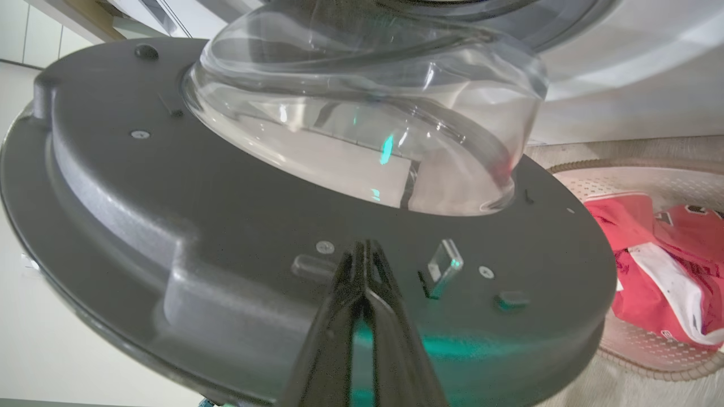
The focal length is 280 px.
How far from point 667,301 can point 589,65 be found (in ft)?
0.958

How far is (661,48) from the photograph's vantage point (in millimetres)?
239

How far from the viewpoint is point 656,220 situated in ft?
1.088

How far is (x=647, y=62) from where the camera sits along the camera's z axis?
25.8 cm

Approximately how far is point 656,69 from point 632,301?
271 millimetres

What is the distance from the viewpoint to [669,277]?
0.301 meters

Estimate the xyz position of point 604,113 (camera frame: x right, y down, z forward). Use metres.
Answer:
(0.352, -0.136, 0.388)

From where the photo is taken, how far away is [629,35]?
0.244 m

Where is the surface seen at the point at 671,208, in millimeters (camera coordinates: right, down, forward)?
(382, 3, 322)

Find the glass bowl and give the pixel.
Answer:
(362,124)

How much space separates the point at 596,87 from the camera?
0.334 metres

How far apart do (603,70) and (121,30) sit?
0.704 meters

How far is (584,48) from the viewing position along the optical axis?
0.281 metres

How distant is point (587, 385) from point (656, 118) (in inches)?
17.98

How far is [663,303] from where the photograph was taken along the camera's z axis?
31.2 cm
